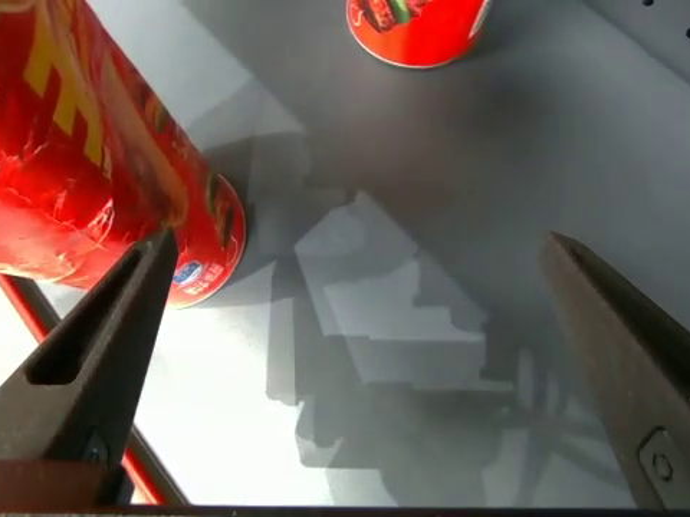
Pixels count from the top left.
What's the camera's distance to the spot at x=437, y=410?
around 0.202 m
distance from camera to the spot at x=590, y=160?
around 0.233 m
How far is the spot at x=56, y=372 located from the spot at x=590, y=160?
around 0.239 m
